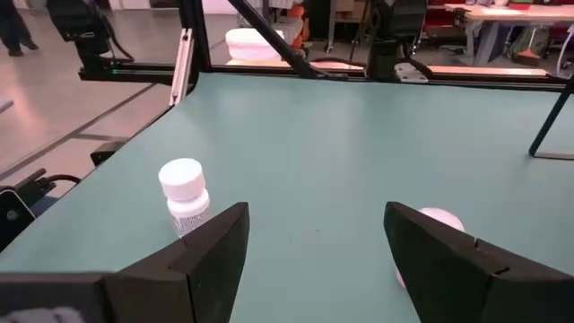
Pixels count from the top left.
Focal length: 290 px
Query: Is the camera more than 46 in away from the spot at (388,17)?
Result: no
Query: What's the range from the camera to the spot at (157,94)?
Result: 277.1 cm
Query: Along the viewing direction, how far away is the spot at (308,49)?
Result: 323.8 cm
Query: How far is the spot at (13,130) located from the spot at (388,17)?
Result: 280.8 cm
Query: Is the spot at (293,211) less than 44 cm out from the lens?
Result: yes
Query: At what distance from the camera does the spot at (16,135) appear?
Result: 210.9 cm
